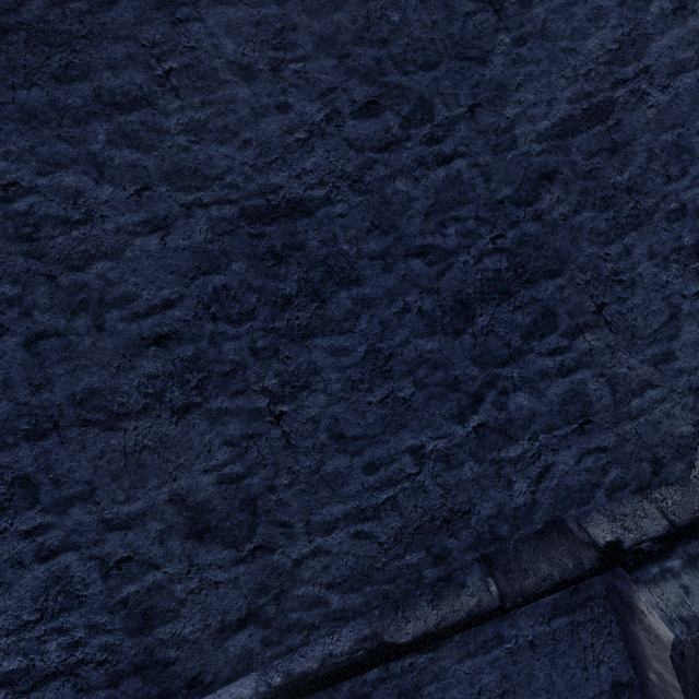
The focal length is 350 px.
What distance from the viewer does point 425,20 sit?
2012 millimetres

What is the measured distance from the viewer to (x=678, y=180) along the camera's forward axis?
6.56 feet

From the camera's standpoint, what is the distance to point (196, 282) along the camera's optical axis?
5.89 ft

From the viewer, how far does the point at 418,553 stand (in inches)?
72.8

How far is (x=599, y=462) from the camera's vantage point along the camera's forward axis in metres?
1.96

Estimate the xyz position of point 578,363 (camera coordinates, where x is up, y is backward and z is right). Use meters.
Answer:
(-0.08, -1.96, 1.29)

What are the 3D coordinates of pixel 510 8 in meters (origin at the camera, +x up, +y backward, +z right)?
(1.98, -2.03, 0.93)

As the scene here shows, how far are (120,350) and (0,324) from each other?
555 mm

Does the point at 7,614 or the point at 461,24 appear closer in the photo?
the point at 7,614

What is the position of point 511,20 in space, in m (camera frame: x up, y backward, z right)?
(1.91, -2.02, 0.94)

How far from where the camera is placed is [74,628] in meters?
1.62

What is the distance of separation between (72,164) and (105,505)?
1.70 meters

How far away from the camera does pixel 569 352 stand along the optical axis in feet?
6.45

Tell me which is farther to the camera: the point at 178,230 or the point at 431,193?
the point at 431,193

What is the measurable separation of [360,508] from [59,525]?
4.70ft

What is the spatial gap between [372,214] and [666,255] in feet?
5.54

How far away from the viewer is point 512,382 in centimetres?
196

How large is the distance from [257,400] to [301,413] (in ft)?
0.78

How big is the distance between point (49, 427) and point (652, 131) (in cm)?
358

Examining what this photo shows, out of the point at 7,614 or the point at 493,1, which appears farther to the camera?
the point at 493,1

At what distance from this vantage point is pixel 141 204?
70.4 inches
